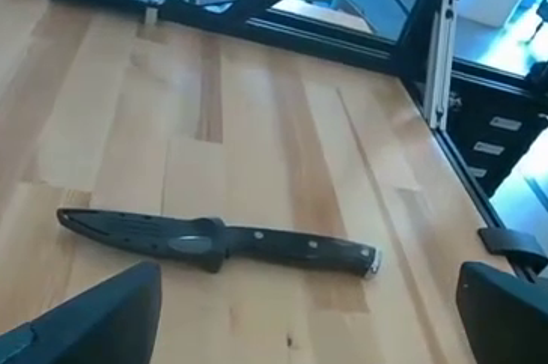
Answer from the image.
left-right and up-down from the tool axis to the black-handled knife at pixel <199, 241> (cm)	left by 5.5; down by 6.6
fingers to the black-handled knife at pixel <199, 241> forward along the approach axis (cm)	16.4
